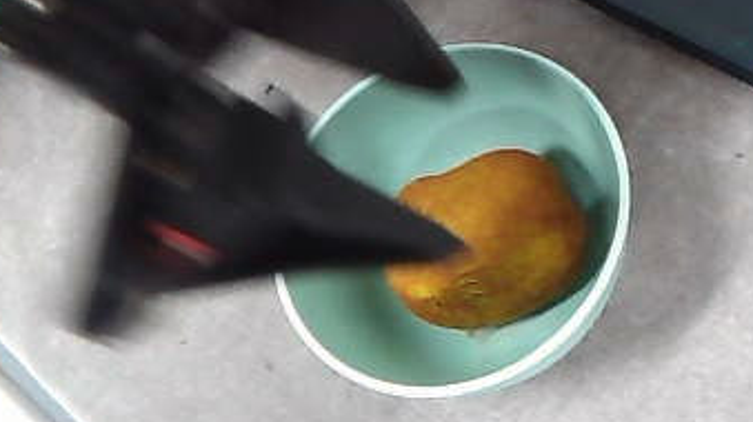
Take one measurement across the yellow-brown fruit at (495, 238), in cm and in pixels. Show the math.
Actual size: about 6.9 cm
Edge pixels: (387, 281), (579, 205)
Apparent size = sqrt((579 - 387)^2 + (281 - 205)^2) = 206 px
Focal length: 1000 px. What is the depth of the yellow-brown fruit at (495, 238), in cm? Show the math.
Depth = focal length * actual size / apparent size = 1000 * 6.9 / 206 = 33.5 cm
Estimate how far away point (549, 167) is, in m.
0.341
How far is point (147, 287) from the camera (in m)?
0.228
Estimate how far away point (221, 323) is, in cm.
39.3
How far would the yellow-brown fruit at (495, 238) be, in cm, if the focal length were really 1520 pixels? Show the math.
Depth = focal length * actual size / apparent size = 1520 * 6.9 / 206 = 50.9 cm
